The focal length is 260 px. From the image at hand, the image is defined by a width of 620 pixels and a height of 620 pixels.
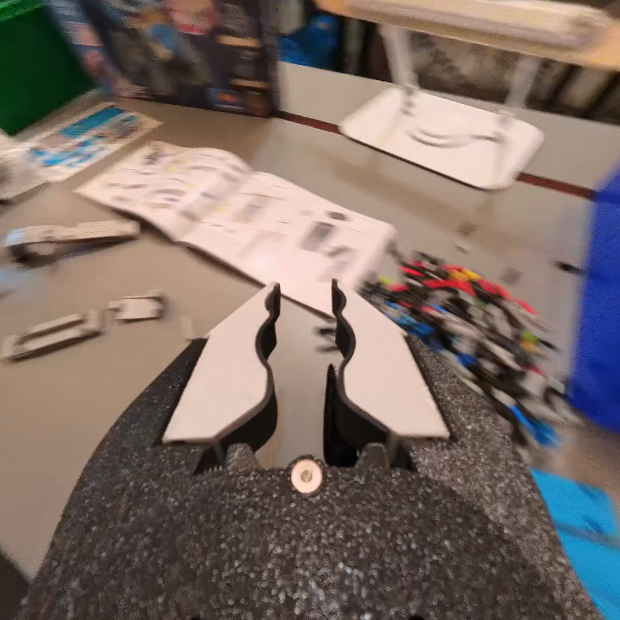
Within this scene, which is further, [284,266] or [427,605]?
[284,266]

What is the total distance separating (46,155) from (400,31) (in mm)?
483

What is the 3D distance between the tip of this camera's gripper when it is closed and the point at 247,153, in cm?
29.3

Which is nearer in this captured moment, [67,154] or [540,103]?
[67,154]

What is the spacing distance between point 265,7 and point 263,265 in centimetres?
30.9

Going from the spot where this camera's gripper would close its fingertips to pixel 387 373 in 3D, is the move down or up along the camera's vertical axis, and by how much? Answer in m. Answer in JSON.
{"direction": "down", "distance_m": 0.035}

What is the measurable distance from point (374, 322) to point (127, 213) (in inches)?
13.00

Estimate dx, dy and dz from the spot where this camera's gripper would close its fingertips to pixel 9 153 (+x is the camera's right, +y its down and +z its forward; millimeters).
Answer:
(-348, -166, 149)

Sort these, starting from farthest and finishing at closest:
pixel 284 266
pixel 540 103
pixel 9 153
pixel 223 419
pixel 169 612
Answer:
pixel 540 103, pixel 9 153, pixel 284 266, pixel 223 419, pixel 169 612

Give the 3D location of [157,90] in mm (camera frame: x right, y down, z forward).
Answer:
(-242, -347, 412)

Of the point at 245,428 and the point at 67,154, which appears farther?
the point at 67,154

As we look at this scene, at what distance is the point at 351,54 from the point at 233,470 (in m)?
2.34

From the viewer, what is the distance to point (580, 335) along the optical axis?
0.20 m

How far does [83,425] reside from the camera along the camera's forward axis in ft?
0.62

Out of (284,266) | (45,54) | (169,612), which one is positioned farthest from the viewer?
(45,54)

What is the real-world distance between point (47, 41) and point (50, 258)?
384mm

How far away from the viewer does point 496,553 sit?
0.137 feet

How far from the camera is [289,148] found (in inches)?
13.98

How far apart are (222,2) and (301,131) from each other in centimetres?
14.9

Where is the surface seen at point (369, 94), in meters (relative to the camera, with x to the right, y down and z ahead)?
(0.097, -0.347, 0.419)

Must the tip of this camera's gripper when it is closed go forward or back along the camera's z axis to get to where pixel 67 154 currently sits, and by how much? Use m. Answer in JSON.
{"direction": "forward", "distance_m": 0.211}

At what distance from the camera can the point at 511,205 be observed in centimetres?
28.6

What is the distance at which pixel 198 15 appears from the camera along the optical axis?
0.31m

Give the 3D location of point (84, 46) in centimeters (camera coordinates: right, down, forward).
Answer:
(-33.6, -39.2, 38.7)

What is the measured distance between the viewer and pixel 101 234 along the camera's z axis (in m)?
0.27

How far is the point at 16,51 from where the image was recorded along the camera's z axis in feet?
1.19

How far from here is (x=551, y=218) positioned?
27.4cm
